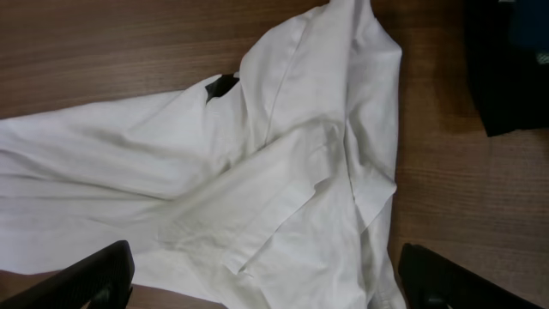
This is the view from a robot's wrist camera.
Between the black garment at (508, 76) and the white fabric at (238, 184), which lies closer to the gripper fingers?
=> white fabric
